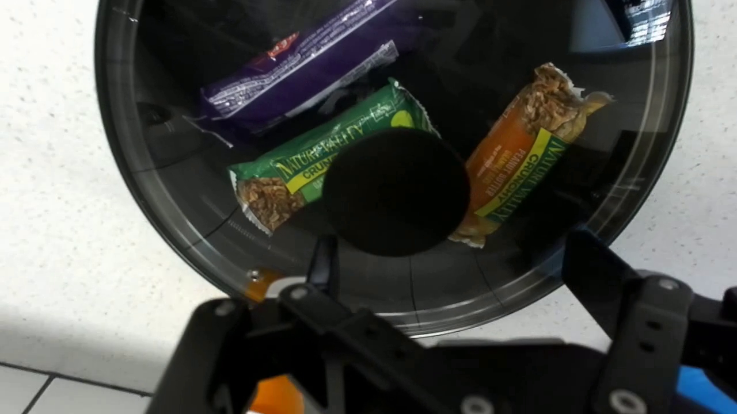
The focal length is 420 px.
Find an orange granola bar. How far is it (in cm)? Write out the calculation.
Location: (512, 158)
Edge pixels: (489, 131), (543, 178)
Size in the image = √((543 - 489)² + (178 - 131)²) = 72 px
Actual size ≈ 4.4 cm
Distance = focal length × actual size / size in the image = 420 × 4.4 / 72 = 25.7 cm
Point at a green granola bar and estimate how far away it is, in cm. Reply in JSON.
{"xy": [314, 152], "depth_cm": 24.9}
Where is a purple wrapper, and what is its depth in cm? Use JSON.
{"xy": [305, 72], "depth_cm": 21.9}
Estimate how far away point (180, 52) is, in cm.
22.9
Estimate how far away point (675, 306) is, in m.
0.101
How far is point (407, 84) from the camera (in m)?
0.254
